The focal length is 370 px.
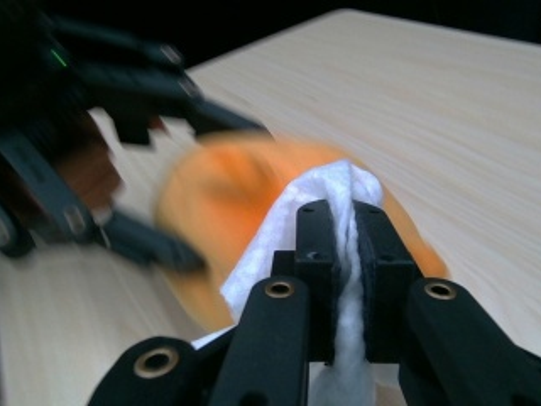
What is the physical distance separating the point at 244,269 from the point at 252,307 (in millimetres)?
39

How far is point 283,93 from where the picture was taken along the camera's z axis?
44.7 centimetres

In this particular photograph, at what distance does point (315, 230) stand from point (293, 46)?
0.538 m

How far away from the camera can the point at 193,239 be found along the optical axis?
0.131 meters

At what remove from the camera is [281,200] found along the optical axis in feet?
0.376

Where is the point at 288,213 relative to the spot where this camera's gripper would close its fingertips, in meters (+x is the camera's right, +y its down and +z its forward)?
(-0.013, -0.003, -0.001)

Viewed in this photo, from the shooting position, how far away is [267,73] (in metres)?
0.503

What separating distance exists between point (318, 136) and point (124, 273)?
0.694 ft

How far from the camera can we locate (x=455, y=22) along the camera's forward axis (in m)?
1.353

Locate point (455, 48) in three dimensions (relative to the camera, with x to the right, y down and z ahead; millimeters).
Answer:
(240, -201, 456)

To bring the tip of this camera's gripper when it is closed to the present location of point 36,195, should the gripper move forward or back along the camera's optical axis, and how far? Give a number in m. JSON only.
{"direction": "forward", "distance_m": 0.028}

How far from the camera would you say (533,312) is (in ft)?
0.625

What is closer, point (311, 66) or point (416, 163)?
point (416, 163)

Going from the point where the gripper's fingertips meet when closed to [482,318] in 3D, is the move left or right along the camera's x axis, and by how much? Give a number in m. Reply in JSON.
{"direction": "right", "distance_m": 0.016}

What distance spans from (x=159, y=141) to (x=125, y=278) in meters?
0.187

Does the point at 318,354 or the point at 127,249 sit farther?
the point at 127,249

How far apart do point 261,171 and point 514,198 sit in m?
0.218

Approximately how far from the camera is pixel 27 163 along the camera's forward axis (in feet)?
0.479

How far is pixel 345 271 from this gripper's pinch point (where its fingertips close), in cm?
2.5

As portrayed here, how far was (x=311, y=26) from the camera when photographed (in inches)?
24.46

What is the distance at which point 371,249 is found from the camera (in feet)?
0.258

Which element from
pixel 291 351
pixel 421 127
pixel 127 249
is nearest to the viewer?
pixel 291 351

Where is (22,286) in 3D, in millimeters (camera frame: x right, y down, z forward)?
(-184, 63, 289)

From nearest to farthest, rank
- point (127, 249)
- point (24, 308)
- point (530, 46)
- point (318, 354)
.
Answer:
1. point (318, 354)
2. point (127, 249)
3. point (24, 308)
4. point (530, 46)

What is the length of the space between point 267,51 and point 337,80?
0.166m

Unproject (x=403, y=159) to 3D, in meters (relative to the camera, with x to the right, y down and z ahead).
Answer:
(0.115, -0.037, 0.310)

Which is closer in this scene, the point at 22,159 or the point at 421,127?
the point at 22,159
